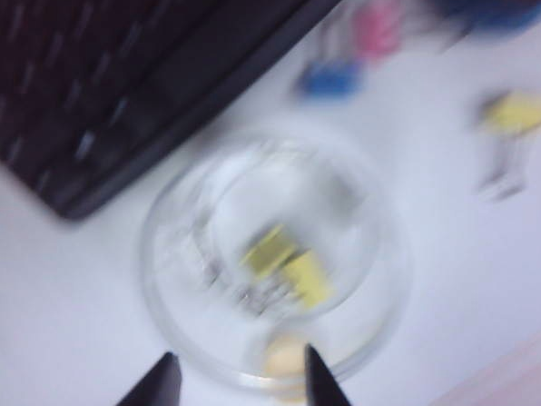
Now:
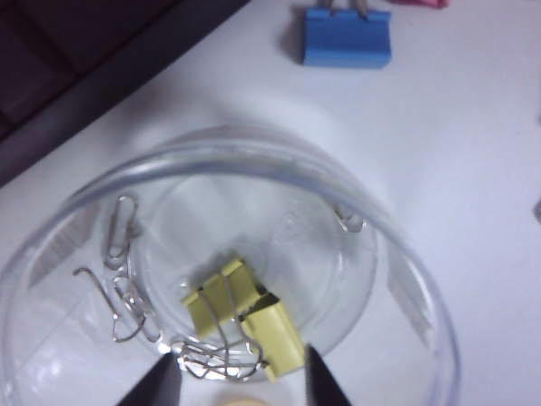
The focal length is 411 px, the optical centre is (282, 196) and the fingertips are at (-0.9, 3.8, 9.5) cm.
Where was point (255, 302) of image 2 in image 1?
[295, 250]
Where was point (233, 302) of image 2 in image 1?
[280, 251]
